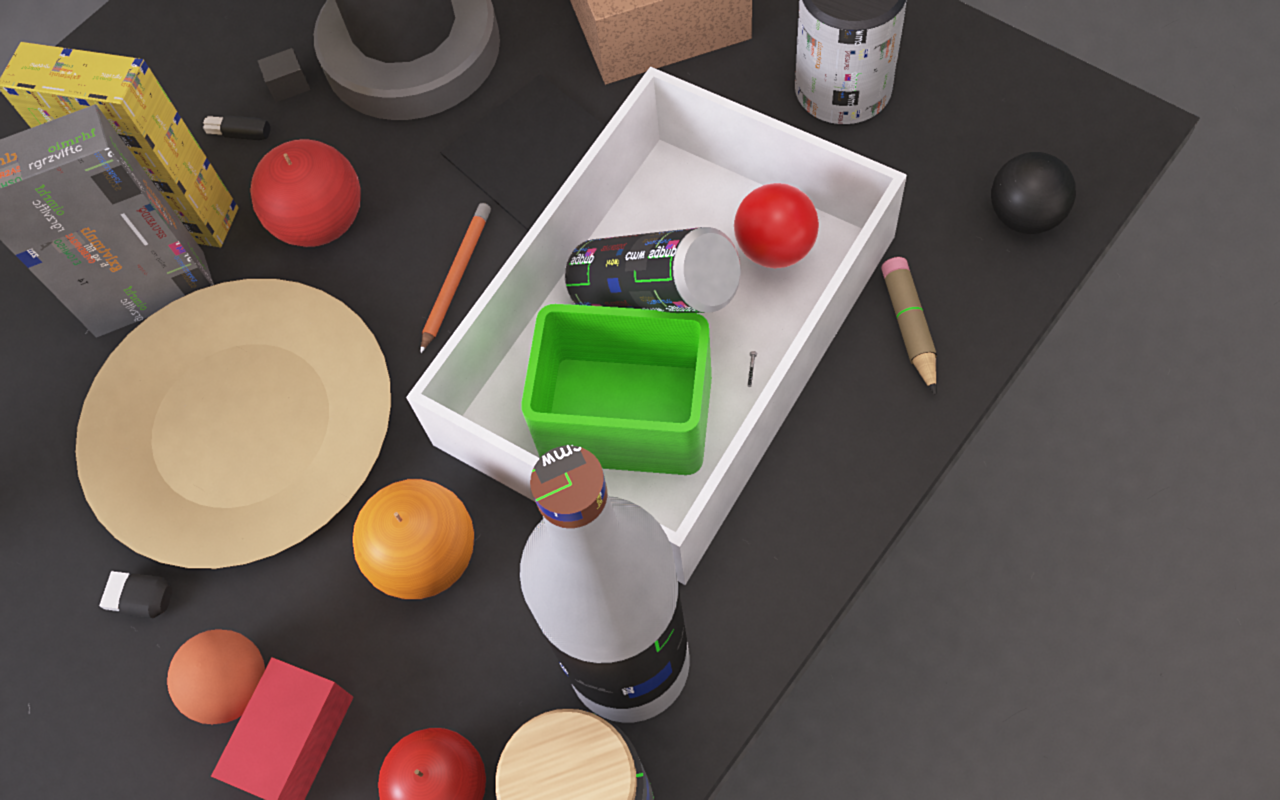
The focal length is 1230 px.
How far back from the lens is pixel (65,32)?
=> About 189.1 cm.
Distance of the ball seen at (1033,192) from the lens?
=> About 83.6 cm.
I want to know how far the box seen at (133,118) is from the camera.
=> About 79.5 cm.
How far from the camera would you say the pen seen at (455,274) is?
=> About 89.3 cm.
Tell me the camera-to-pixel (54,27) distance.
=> About 189.7 cm.
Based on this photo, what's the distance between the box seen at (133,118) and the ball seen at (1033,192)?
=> About 59.7 cm.
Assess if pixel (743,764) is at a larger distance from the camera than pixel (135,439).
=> Yes.
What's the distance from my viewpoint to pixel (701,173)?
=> About 92.3 cm.
